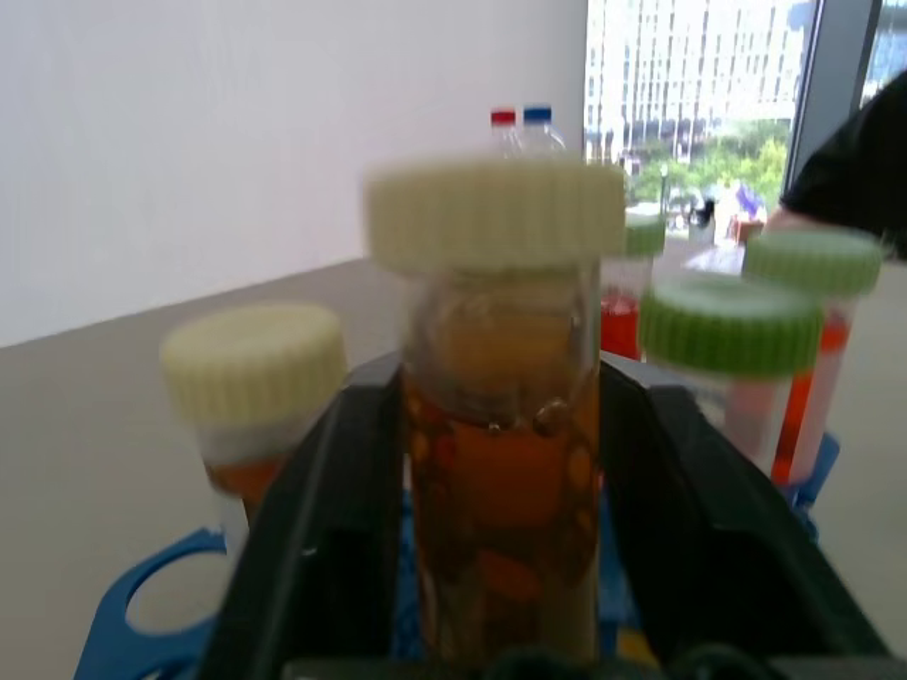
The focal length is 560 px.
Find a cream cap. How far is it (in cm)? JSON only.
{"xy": [260, 364], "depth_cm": 10.4}
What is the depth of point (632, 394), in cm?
8.5
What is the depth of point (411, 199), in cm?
7.1
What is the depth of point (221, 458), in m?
0.117
